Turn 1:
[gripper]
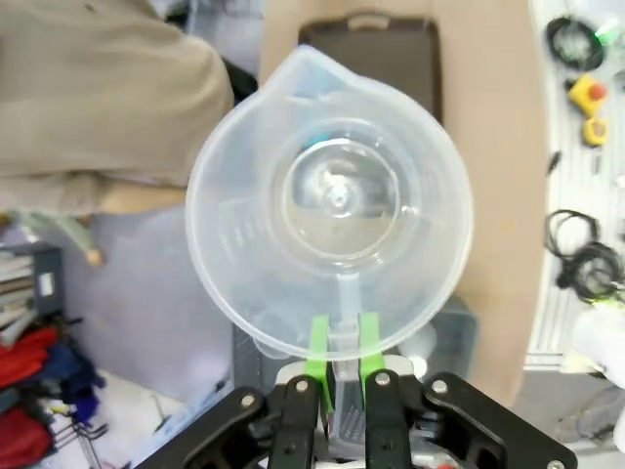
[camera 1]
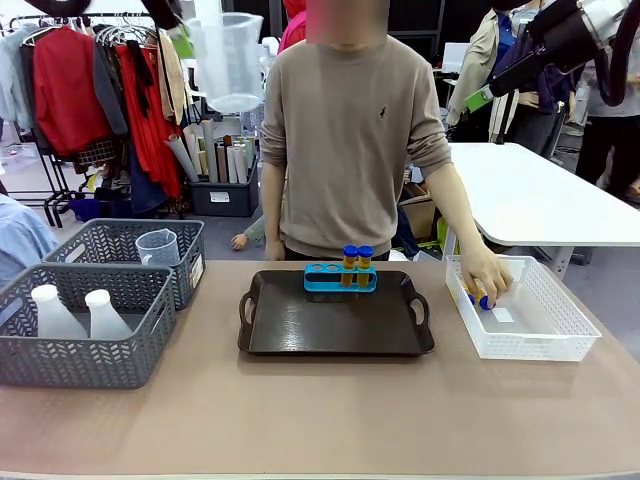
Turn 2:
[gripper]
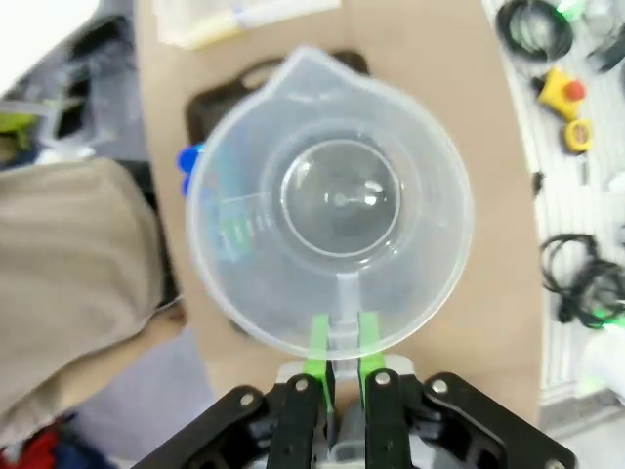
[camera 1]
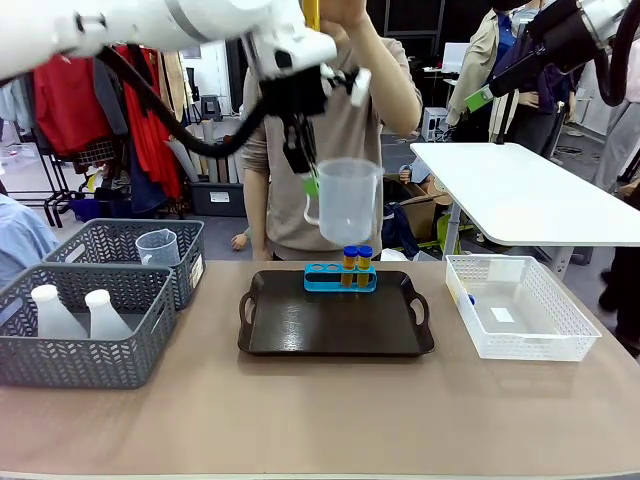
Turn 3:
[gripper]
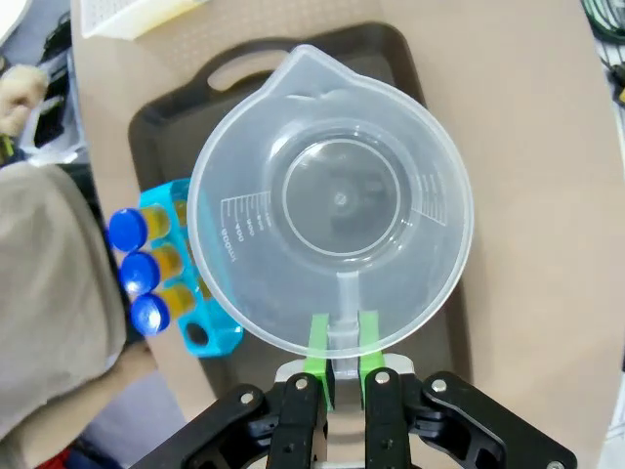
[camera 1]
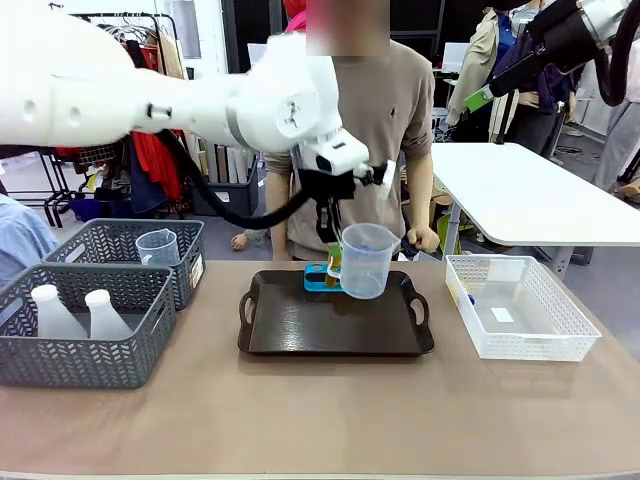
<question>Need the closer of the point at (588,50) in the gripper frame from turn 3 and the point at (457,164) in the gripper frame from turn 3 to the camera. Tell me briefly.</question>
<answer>The point at (457,164) in the gripper frame from turn 3, I think.</answer>
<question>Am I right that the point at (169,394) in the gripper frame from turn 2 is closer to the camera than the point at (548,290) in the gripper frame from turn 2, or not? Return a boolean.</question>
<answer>false</answer>
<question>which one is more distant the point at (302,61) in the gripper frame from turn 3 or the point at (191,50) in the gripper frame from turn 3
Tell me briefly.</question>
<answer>The more distant is the point at (191,50) in the gripper frame from turn 3.</answer>
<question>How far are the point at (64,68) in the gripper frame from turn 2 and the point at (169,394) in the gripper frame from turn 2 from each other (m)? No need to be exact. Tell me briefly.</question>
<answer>Estimated: 1.88 m.</answer>
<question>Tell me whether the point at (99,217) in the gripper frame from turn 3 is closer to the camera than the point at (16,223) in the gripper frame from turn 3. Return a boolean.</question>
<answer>false</answer>
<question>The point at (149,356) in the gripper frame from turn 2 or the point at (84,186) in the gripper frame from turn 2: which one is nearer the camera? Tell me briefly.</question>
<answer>The point at (84,186) in the gripper frame from turn 2 is nearer the lens.</answer>
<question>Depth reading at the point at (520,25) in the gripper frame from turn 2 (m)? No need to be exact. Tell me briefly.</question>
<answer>The camera is 0.52 m from the point at (520,25) in the gripper frame from turn 2.</answer>
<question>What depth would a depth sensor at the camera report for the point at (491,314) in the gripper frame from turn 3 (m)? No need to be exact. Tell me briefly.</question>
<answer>Roughly 0.33 m from the viewpoint.</answer>
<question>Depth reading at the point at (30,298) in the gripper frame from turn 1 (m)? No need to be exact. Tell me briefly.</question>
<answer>Somewhere near 1.94 m.</answer>
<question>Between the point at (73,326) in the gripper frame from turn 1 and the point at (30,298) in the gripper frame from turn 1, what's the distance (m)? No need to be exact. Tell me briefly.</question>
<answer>Somewhere around 0.49 m.</answer>
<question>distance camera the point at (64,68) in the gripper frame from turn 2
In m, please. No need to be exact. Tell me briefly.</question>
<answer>1.37 m from the camera.</answer>
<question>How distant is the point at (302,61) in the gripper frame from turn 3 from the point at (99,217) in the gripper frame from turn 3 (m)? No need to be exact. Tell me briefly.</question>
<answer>Somewhere around 0.50 m.</answer>
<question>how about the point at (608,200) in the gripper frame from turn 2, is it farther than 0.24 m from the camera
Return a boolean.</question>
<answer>true</answer>
